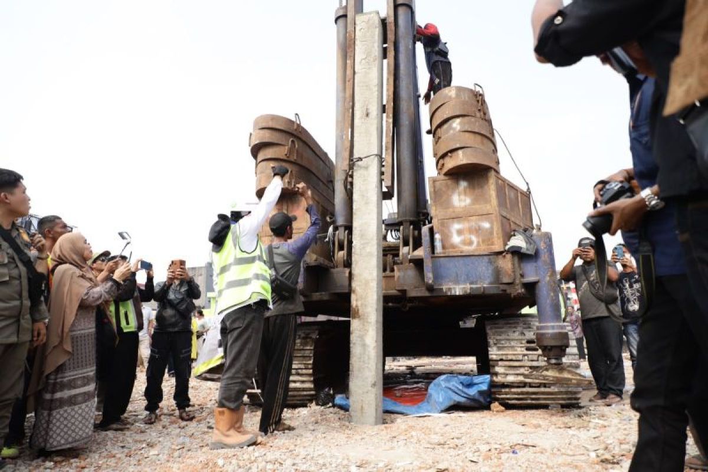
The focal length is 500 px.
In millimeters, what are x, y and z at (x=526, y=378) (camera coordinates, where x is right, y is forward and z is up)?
(1561, 4512, -1289)

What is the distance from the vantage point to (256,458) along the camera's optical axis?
9.66 feet

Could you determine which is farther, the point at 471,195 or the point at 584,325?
the point at 584,325

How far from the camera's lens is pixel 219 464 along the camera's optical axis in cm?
286

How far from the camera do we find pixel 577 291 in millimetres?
5852

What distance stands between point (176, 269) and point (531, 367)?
3571 millimetres

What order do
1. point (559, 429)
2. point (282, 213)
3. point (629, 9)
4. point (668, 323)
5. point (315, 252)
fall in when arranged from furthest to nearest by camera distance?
point (315, 252) > point (282, 213) > point (559, 429) > point (668, 323) > point (629, 9)

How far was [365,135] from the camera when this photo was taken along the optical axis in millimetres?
4551

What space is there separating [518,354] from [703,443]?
3.07 meters

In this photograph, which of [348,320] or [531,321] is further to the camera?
[348,320]

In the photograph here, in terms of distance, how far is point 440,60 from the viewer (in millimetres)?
7543

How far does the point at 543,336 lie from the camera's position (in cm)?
441

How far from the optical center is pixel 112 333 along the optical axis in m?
4.54

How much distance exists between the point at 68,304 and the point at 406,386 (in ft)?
13.8

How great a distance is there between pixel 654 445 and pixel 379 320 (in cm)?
278

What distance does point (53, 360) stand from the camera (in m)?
3.40

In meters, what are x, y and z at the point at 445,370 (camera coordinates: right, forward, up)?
(1.89, 10.30, -2.77)

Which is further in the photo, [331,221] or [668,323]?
[331,221]

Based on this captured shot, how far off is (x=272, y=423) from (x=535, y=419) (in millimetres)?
2128

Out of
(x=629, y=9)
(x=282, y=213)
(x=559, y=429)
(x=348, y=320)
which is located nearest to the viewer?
(x=629, y=9)

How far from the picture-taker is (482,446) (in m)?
3.05

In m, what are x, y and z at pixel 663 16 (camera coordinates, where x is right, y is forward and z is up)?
(0.74, 1.20, 0.53)

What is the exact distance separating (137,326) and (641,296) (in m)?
4.57
